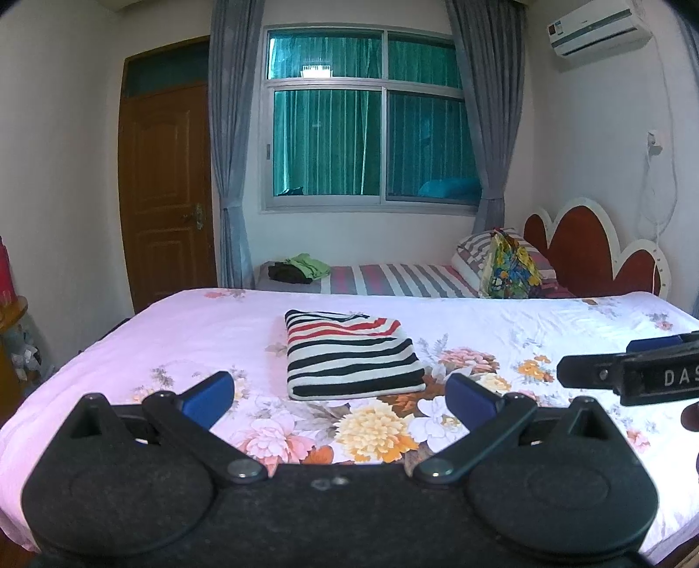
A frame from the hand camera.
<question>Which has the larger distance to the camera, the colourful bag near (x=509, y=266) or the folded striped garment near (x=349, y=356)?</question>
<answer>colourful bag</answer>
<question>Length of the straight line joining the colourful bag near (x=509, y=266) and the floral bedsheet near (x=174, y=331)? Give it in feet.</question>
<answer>5.3</answer>
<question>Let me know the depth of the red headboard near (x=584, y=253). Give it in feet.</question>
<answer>4.7</answer>
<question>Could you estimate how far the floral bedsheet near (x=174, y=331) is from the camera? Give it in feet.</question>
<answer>2.0</answer>
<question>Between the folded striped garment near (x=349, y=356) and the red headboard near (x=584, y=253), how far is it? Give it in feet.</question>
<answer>5.5</answer>
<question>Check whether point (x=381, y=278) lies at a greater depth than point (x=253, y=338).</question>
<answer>yes</answer>
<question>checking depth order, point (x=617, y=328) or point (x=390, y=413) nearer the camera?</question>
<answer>point (x=390, y=413)</answer>
